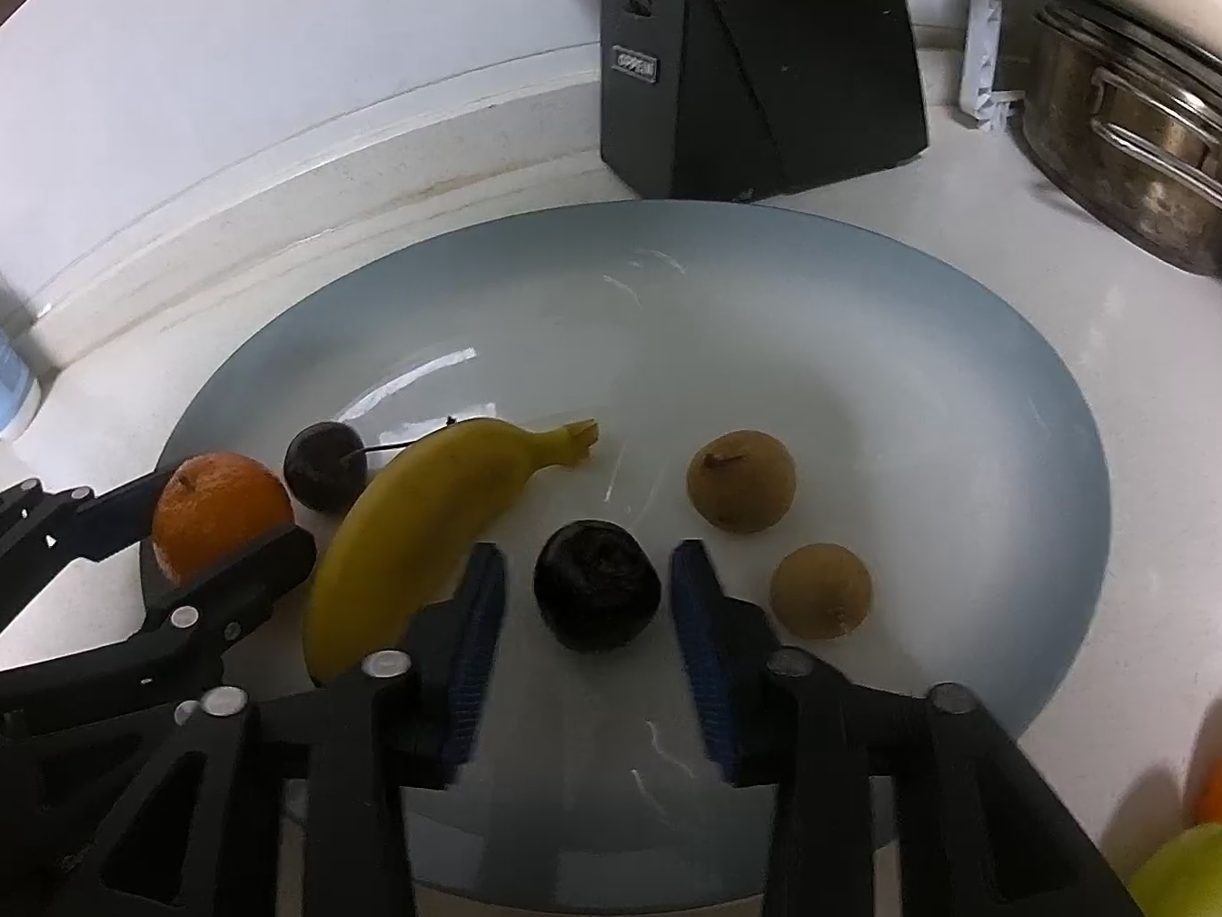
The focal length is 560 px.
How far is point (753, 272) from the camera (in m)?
0.194
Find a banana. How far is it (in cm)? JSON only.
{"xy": [419, 516], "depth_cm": 13.0}
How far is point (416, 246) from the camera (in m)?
0.216
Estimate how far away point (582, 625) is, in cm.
10.9
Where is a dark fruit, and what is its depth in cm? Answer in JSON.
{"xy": [595, 586], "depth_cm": 10.9}
